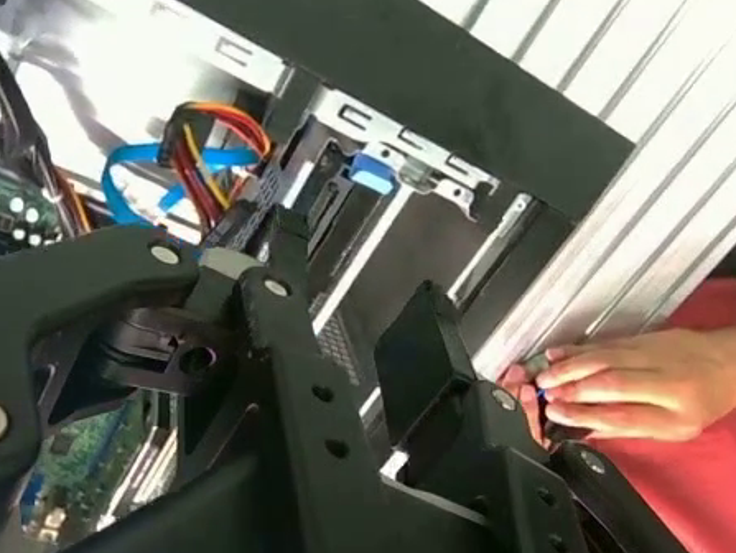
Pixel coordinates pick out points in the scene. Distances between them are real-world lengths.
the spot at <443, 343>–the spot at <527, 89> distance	140 millimeters.
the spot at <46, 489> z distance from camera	474 millimeters.
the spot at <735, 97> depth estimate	475 millimeters.
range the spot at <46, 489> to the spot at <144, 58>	331 millimeters.
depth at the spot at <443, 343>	133 millimeters.
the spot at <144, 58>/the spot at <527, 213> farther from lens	The spot at <144, 58>.
